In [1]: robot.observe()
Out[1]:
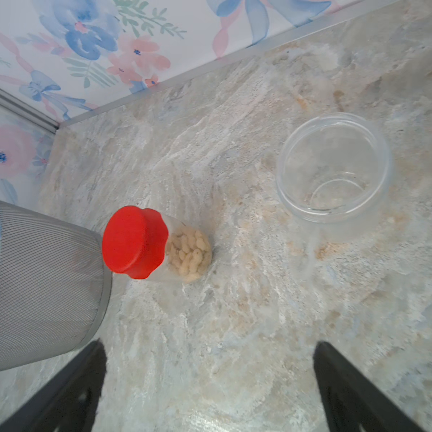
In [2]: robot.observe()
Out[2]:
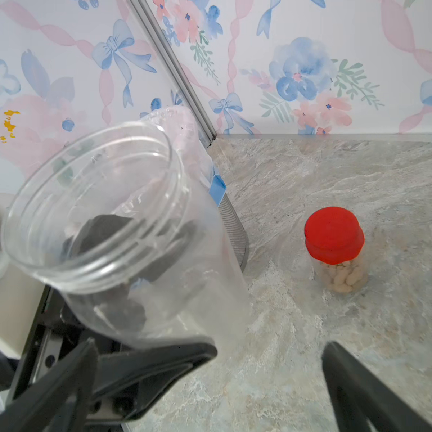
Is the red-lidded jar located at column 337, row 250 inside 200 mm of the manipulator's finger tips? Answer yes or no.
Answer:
no
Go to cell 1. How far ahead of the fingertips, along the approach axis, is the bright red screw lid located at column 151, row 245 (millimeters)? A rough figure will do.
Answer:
135 mm
